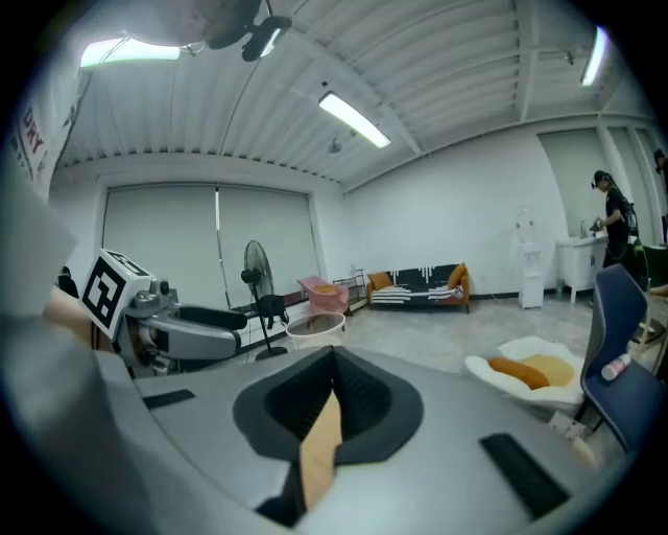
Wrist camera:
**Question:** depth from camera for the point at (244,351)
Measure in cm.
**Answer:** Around 189.0 cm.

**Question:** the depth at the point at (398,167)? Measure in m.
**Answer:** Around 2.821 m.

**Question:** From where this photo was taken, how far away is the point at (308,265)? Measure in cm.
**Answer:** Around 312.1 cm.

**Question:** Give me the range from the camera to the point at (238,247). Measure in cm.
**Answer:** Around 224.3 cm.

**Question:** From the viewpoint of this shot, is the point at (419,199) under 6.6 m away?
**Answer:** Yes.

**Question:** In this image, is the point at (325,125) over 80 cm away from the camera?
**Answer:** Yes.

